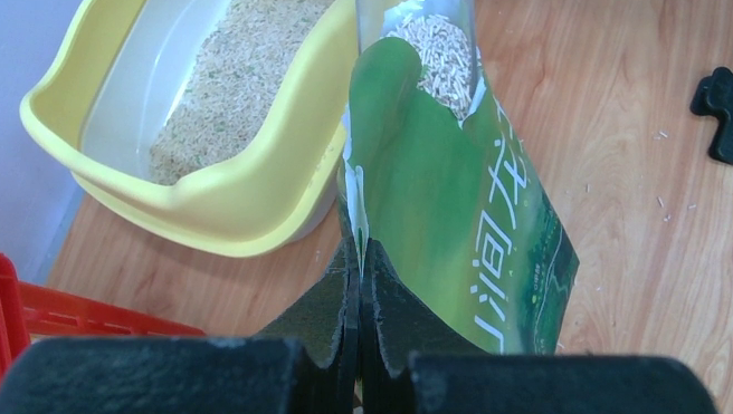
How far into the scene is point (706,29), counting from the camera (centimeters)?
It's roughly 39.8cm from the lens.
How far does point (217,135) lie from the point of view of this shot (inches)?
Around 19.8in.
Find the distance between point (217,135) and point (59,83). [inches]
Roughly 5.8in.
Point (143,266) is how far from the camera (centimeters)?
I'd say 50.9cm.
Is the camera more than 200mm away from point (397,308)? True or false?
False.
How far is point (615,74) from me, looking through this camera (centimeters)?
I'd say 41.2cm.
